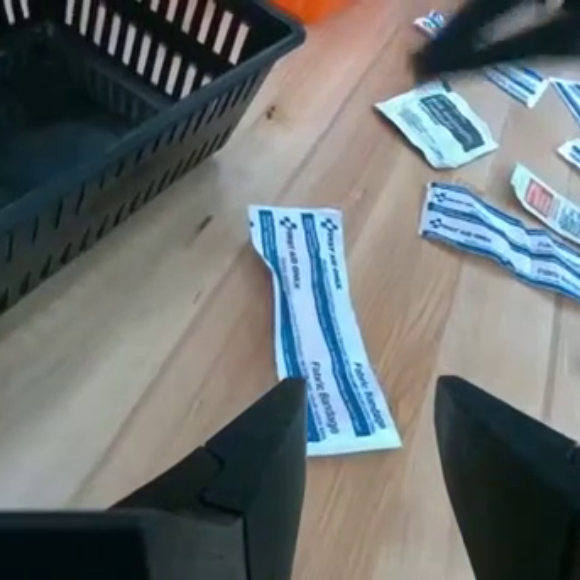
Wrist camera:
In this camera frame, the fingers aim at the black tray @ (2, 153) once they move up.
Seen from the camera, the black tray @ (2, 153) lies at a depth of 18cm.
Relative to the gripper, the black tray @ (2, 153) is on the left.
